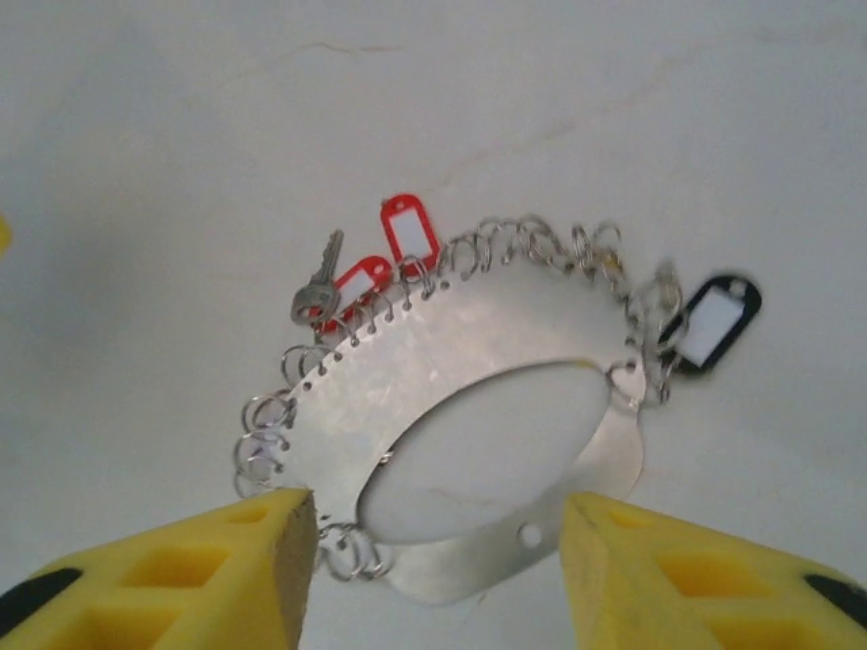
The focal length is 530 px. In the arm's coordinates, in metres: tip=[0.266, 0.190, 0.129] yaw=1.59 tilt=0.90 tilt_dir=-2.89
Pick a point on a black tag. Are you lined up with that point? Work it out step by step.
Black tag: at (711, 322)
Spot straight below the gripper: (526, 533)
Offset right in the image ~ 0.077 m
Offset up in the image ~ 0.076 m
Image right, in the arm's axes = (cos(yaw), sin(yaw)) = (cos(1.59), sin(1.59)) = (-0.019, 1.000)
Image up, in the arm's axes = (-sin(yaw), cos(yaw)) = (-1.000, -0.019)
Move = offset right * image right + offset up * image up = 0.077 * (-0.019, 1.000) + 0.076 * (-1.000, -0.019) = (-0.077, 0.076) m
New position = tip + move = (0.266, 0.190) + (-0.077, 0.076) = (0.189, 0.266) m
Distance to move = sqrt((-0.077)**2 + 0.076**2) = 0.108 m
Lined up (within 0.02 m)? 0.108 >= 0.02, so no
